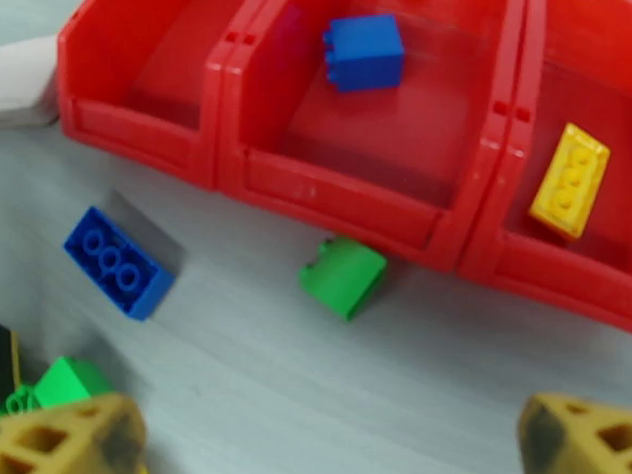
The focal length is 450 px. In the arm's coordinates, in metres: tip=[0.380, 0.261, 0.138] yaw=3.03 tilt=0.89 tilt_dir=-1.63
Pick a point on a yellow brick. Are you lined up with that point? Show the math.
Yellow brick: pixel (569, 180)
Going straight down, the gripper lands at: (361, 405)
Gap right in the picture ~ 0.121 m
Gap up in the picture ~ 0.109 m
Picture right, in the arm's axes = (cos(yaw), sin(yaw)) = (cos(3.03), sin(3.03)) = (-0.994, 0.111)
Picture up, in the arm's axes = (-sin(yaw), cos(yaw)) = (-0.111, -0.994)
Move = gap right * picture right + gap up * picture up = 0.121 * (-0.994, 0.111) + 0.109 * (-0.111, -0.994) = (-0.132, -0.095) m
Target = tip + move = (0.380, 0.261) + (-0.132, -0.095) = (0.248, 0.166) m
Distance to move = sqrt((-0.132)**2 + (-0.095)**2) = 0.163 m
Lined up (within 0.02 m)? 0.163 >= 0.02, so no
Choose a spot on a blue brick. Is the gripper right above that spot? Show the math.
Blue brick: pixel (363, 53)
Going straight down, the gripper lands at: (361, 405)
Gap right in the picture ~ 0.008 m
Gap up in the picture ~ 0.179 m
Picture right, in the arm's axes = (cos(yaw), sin(yaw)) = (cos(3.03), sin(3.03)) = (-0.994, 0.111)
Picture up, in the arm's axes = (-sin(yaw), cos(yaw)) = (-0.111, -0.994)
Move = gap right * picture right + gap up * picture up = 0.008 * (-0.994, 0.111) + 0.179 * (-0.111, -0.994) = (-0.028, -0.177) m
Target = tip + move = (0.380, 0.261) + (-0.028, -0.177) = (0.352, 0.084) m
Distance to move = sqrt((-0.028)**2 + (-0.177)**2) = 0.179 m
Lined up (within 0.02 m)? 0.179 >= 0.02, so no
